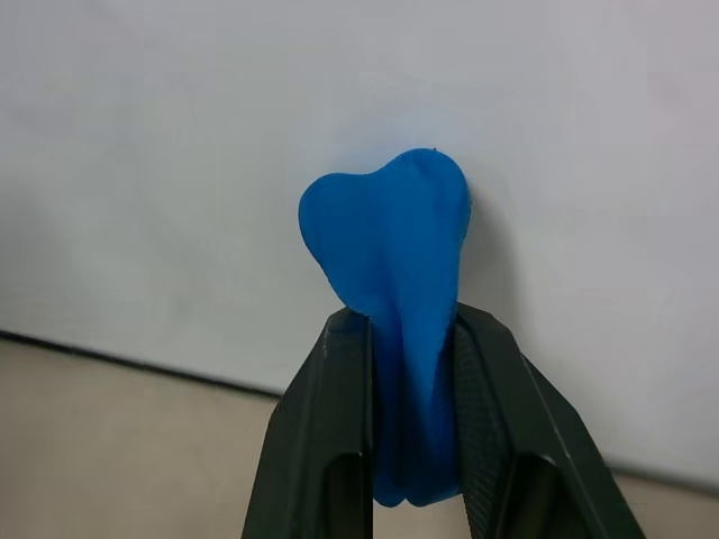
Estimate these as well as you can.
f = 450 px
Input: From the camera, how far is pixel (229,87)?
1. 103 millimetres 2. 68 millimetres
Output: 1.
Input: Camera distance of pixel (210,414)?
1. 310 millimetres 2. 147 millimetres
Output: 2.
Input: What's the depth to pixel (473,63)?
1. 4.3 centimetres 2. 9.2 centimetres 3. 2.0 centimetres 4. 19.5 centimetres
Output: 2.
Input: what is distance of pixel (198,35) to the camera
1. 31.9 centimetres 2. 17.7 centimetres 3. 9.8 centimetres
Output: 3.
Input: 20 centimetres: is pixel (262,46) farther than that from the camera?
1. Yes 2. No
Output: 2.
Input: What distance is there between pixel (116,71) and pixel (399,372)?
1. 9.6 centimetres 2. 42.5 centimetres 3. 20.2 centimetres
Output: 1.
